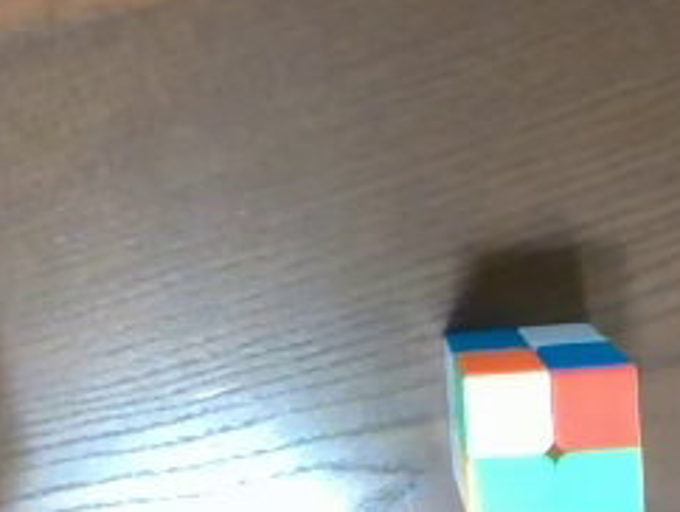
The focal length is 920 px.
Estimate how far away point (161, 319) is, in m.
0.316
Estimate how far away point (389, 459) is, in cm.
31.7
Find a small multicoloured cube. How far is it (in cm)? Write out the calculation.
Location: (546, 429)
Opposite edges: (454, 437), (638, 423)
Size in pixels = √((638 − 454)² + (437 − 423)²) = 185 px
True size ≈ 5.3 cm
Distance from the camera = focal length × true size / size in pixels = 920 × 5.3 / 185 = 26.4 cm
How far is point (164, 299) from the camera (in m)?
0.316
